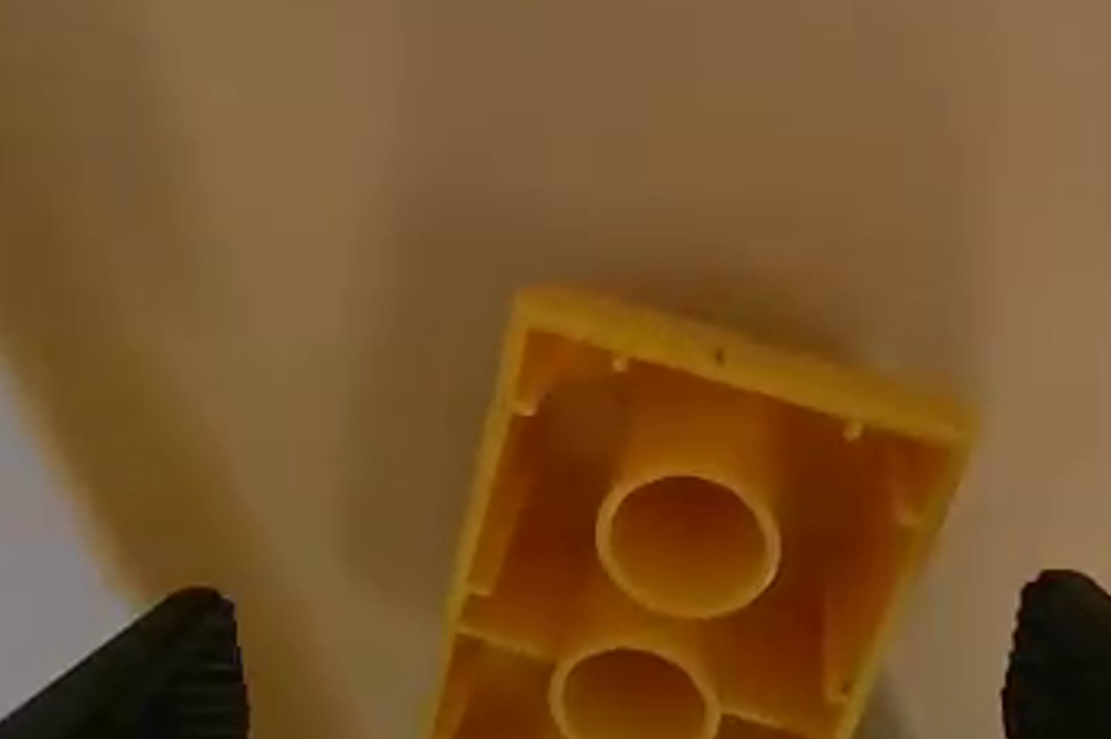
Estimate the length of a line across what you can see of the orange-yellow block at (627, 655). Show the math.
True span ≈ 3.2 cm
Endpoints: (448, 612), (859, 711)
Span in pixels = sqrt((859 - 448)^2 + (711 - 612)^2) = 423 px
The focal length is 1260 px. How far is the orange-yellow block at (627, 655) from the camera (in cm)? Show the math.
Depth = focal length * true span / span in pixels = 1260 * 3.2 / 423 = 9.5 cm
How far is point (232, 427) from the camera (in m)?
0.122
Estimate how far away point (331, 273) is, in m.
0.114
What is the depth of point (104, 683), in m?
0.074
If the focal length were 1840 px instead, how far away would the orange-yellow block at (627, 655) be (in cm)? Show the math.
Depth = focal length * true span / span in pixels = 1840 * 3.2 / 423 = 13.9 cm
